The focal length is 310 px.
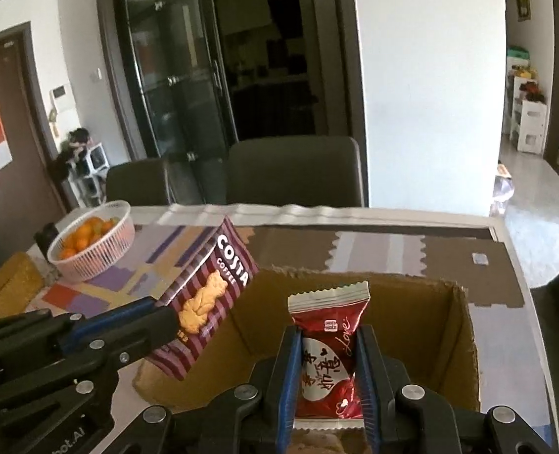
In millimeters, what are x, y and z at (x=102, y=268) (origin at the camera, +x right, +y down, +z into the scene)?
(-408, 83, 607)

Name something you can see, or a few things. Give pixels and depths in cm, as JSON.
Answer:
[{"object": "striped Costa biscuit pack", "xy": [205, 303], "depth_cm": 16.4}, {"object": "red wrapped candy", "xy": [327, 357], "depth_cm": 10.8}]

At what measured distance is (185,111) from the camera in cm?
170.3

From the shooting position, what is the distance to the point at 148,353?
0.12 meters

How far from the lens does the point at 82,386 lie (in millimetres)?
74

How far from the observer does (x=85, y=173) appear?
1.90 m

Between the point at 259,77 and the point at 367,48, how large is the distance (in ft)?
8.75

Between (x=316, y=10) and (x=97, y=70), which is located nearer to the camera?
(x=316, y=10)

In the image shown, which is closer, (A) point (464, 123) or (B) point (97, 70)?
(A) point (464, 123)

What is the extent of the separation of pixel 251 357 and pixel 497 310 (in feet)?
1.11

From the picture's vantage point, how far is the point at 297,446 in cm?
13.1

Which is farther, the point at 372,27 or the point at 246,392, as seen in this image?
the point at 372,27

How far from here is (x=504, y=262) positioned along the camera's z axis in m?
0.39

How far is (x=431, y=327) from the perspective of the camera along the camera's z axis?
23.6cm

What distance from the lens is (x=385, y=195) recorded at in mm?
1363

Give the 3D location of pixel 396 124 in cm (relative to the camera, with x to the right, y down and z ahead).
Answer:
(47.7, -44.0, 116.5)

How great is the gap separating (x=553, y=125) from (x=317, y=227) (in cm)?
325.7

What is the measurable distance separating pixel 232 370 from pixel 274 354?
0.05 metres
